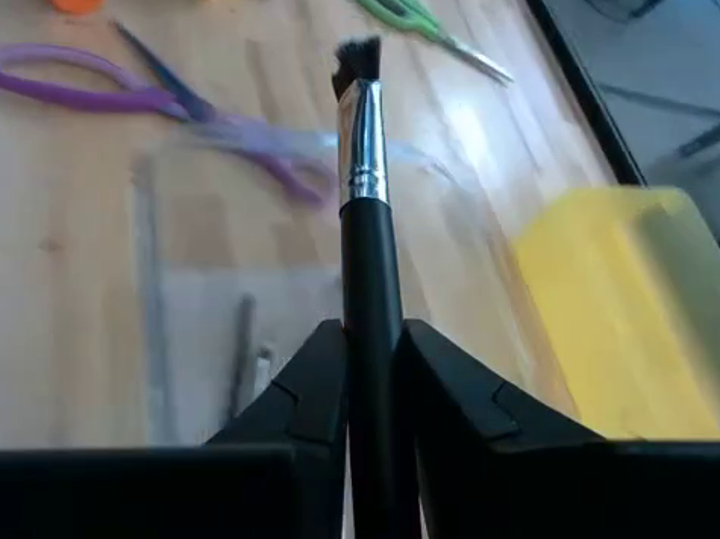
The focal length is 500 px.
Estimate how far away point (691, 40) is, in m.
3.537
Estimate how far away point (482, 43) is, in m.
0.527
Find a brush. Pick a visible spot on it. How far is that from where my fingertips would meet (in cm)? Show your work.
Where the fingertips would meet: pixel (387, 348), depth ~ 10.9 cm
Brush: pixel (381, 435), depth ~ 8.7 cm
Forward = object depth - fingertip depth = 8.7 - 10.9 = -2.2 cm
Right of the fingertips ~ -0.3 cm
Down from the fingertips ~ 1.1 cm
Straight-line distance = sqrt(forward**2 + right**2 + down**2) = sqrt((-2.2)**2 + (-0.3)**2 + 1.1**2) = 2.5 cm
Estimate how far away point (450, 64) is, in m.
0.482
